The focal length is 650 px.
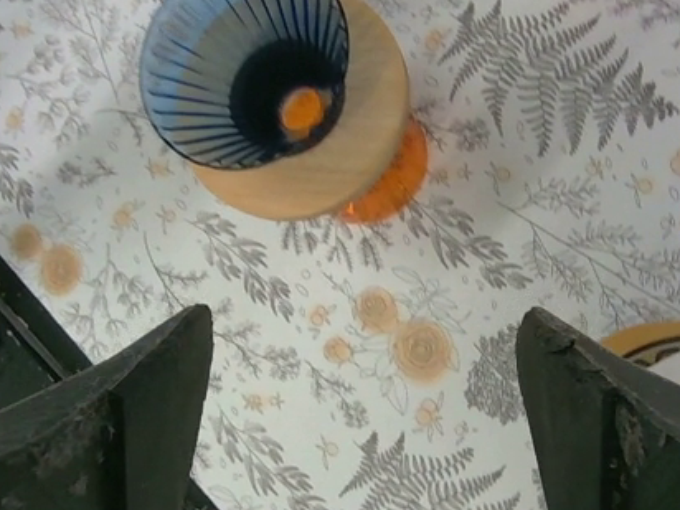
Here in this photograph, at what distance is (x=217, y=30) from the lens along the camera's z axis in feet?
0.986

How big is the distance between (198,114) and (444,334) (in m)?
0.216

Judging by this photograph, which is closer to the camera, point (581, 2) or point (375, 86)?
point (375, 86)

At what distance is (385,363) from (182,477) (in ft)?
1.021

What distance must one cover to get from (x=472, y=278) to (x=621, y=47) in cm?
17.9

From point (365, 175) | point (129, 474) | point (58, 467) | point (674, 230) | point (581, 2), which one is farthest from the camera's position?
point (581, 2)

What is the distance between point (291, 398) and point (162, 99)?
9.33 inches

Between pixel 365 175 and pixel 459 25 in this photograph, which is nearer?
pixel 365 175

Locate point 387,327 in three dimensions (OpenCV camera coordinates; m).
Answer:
(0.032, 0.049, 0.434)

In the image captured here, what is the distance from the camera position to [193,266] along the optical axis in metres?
0.482

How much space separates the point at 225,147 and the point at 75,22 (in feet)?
1.080

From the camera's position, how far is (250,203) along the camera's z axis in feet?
1.042

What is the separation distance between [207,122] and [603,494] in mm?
249

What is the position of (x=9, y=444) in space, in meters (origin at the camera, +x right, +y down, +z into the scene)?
(-0.039, 0.022, 0.077)

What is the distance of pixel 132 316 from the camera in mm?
492

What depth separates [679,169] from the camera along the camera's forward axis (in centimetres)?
39.1

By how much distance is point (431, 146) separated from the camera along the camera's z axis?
0.439 metres

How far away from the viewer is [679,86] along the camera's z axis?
395mm

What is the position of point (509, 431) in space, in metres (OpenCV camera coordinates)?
(0.107, 0.111, 0.404)

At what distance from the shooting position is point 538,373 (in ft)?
0.427

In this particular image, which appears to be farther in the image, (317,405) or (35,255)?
(35,255)

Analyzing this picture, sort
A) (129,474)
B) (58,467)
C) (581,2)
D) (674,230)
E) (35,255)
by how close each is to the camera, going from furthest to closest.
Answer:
(35,255) → (581,2) → (674,230) → (129,474) → (58,467)

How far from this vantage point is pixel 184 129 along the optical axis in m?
0.287
